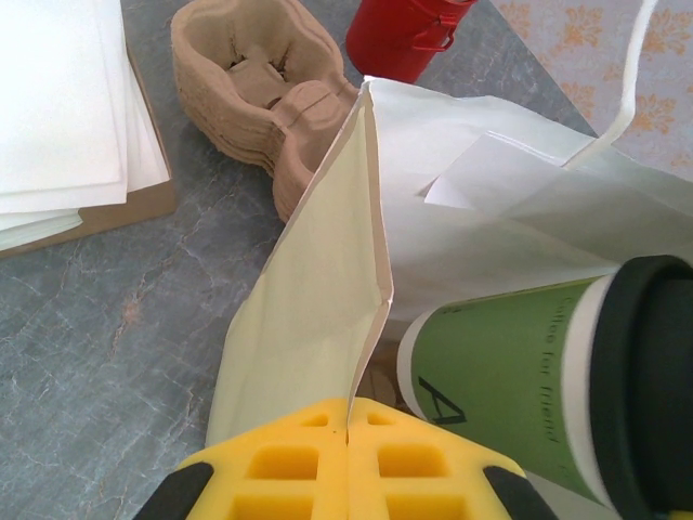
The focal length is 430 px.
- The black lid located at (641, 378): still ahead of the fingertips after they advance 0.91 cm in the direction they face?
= Yes
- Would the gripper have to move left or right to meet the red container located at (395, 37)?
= right
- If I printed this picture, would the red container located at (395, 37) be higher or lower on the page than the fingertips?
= Higher
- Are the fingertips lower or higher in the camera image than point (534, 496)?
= Higher
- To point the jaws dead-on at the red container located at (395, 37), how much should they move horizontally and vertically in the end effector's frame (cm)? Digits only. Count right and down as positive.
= 4.3, -8.8
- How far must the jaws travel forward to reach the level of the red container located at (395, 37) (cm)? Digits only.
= 37.4
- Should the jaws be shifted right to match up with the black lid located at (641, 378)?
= Yes
